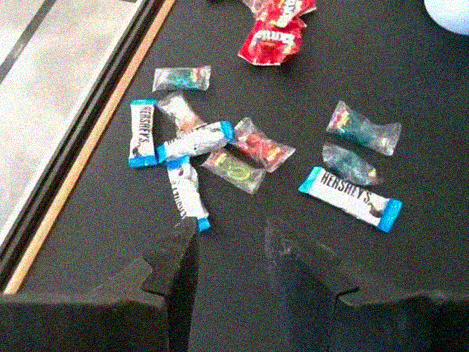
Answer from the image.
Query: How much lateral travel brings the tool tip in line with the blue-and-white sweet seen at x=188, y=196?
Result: 3.1 cm to the left, more or less.
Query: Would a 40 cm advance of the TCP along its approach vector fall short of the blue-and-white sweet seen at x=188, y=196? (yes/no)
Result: no
